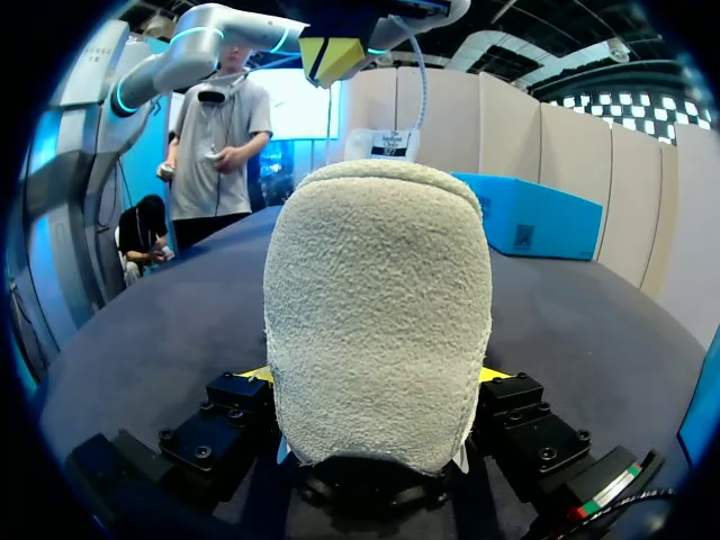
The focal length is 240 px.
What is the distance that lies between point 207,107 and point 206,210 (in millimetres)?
428

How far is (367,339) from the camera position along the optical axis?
2.20 inches

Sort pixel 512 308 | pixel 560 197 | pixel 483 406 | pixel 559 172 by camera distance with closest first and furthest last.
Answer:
pixel 483 406
pixel 512 308
pixel 560 197
pixel 559 172

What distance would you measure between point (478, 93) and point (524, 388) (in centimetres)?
210.6

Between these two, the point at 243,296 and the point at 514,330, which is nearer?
the point at 514,330

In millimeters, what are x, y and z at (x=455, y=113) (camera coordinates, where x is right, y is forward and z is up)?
(618, 1460, 1283)

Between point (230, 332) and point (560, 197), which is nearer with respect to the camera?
point (230, 332)

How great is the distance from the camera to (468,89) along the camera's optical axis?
4.400ft

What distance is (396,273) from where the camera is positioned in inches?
2.19

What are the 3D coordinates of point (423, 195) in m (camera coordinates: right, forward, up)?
(0.012, 0.056, 0.020)

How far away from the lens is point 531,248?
1.248ft

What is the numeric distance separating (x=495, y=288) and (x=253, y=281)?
0.982 ft

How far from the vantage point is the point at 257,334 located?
17.6 cm

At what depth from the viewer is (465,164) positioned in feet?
5.289

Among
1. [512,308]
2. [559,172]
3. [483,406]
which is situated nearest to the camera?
[483,406]

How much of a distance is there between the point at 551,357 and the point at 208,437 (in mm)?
225

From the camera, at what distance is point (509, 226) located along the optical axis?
1.221ft

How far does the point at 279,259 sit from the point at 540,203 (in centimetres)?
45.0

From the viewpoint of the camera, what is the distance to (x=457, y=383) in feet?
0.187

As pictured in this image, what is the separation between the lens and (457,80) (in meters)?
1.327

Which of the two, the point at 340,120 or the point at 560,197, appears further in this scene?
the point at 340,120

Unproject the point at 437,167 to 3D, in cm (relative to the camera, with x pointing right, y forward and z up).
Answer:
(47.7, 167.7, 86.1)

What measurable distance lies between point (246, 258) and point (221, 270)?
0.053 meters
